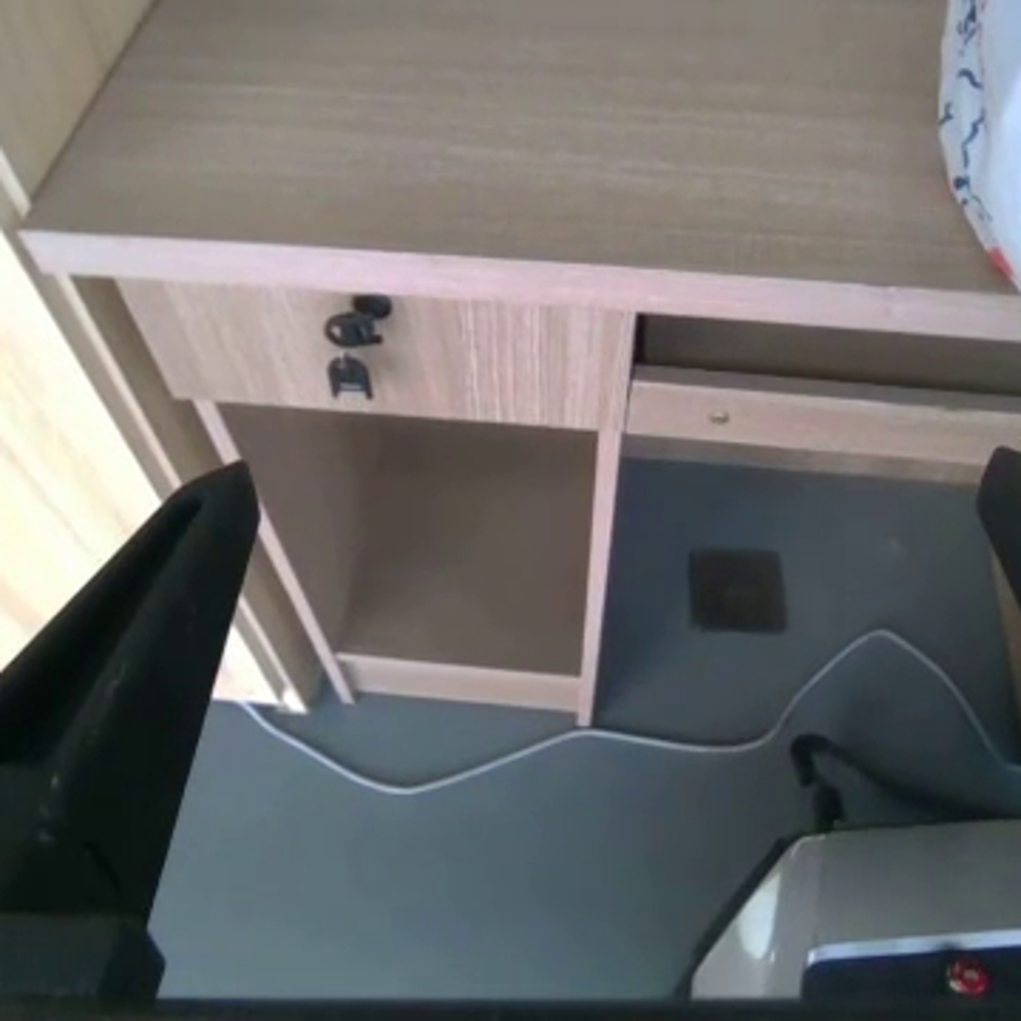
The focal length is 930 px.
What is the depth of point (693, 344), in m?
0.53
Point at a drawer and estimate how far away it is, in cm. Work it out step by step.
Pixel: (475, 358)
Endpoints: (148, 340), (626, 371)
Apparent size = √((626 - 148)² + (371 - 340)²) = 479 px
Actual size ≈ 27.1 cm
Distance from the camera = focal length × actual size / apparent size = 930 × 27.1 / 479 = 52.6 cm
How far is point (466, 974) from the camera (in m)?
0.87
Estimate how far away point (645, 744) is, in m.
0.99
